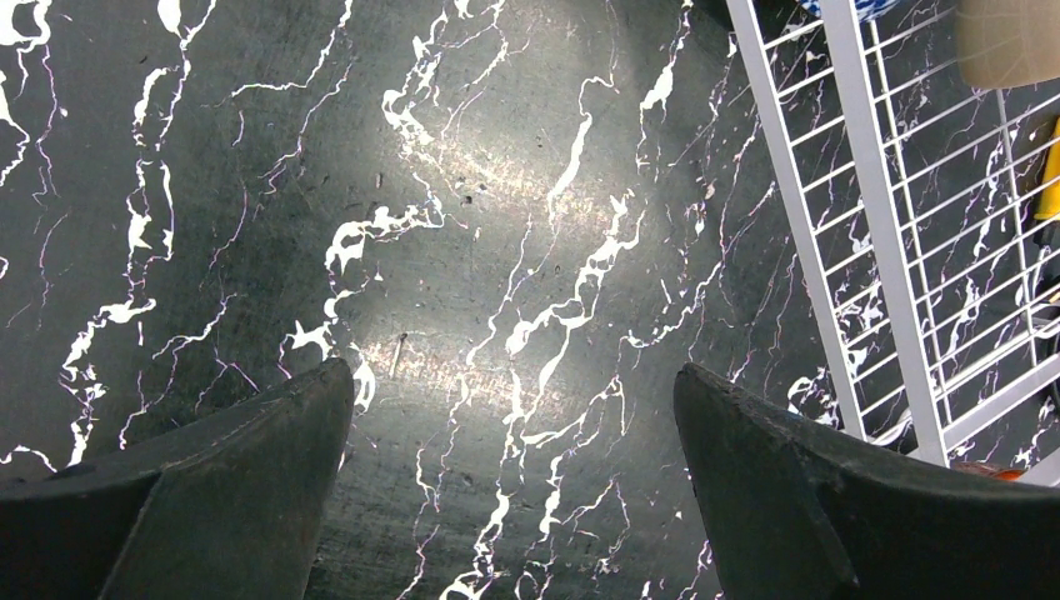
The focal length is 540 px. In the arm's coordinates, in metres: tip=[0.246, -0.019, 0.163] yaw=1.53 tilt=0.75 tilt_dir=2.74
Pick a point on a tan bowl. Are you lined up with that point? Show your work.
Tan bowl: pixel (1006, 28)
Spot straight below the gripper: (428, 288)
Offset right in the picture ≈ 0.265 m
Offset up in the picture ≈ 0.129 m
Picture right, in the arm's axes = (cos(yaw), sin(yaw)) = (cos(1.53), sin(1.53)) = (0.041, 0.999)
Picture up, in the arm's axes = (-sin(yaw), cos(yaw)) = (-0.999, 0.041)
Move = offset right × picture right + offset up × picture up = 0.265 × (0.041, 0.999) + 0.129 × (-0.999, 0.041) = (-0.118, 0.270) m
Goal = tip + move = (0.246, -0.019) + (-0.118, 0.270) = (0.128, 0.251) m
Length of the move = √((-0.118)² + 0.270²) = 0.295 m
Lined up (within 0.02 m)? 0.295 ≥ 0.02, so no
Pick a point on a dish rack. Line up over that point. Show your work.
Dish rack: pixel (906, 153)
Spot straight below the gripper: (428, 288)
Offset right in the picture ≈ 0.331 m
Offset up in the picture ≈ 0.081 m
Picture right, in the arm's axes = (cos(yaw), sin(yaw)) = (cos(1.53), sin(1.53)) = (0.041, 0.999)
Picture up, in the arm's axes = (-sin(yaw), cos(yaw)) = (-0.999, 0.041)
Move = offset right × picture right + offset up × picture up = 0.331 × (0.041, 0.999) + 0.081 × (-0.999, 0.041) = (-0.067, 0.334) m
Goal = tip + move = (0.246, -0.019) + (-0.067, 0.334) = (0.179, 0.315) m
Length of the move = √((-0.067)² + 0.334²) = 0.341 m
Lined up before the move (within 0.02 m)? 0.341 ≥ 0.02, so no
